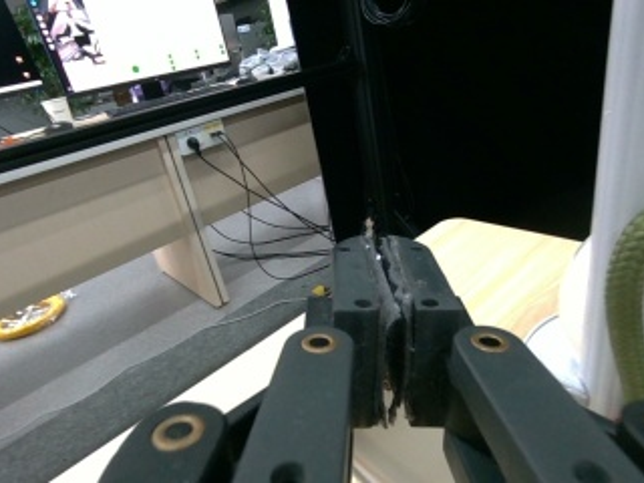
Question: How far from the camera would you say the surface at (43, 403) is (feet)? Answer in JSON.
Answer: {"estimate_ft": 4.4}

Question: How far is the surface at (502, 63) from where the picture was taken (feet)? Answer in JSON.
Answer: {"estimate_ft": 3.1}

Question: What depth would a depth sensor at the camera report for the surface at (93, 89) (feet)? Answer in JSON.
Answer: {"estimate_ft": 4.8}

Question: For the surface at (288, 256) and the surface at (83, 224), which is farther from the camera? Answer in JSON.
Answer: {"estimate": "surface at (288, 256)"}

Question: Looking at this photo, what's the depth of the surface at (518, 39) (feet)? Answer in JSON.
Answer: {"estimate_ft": 2.9}

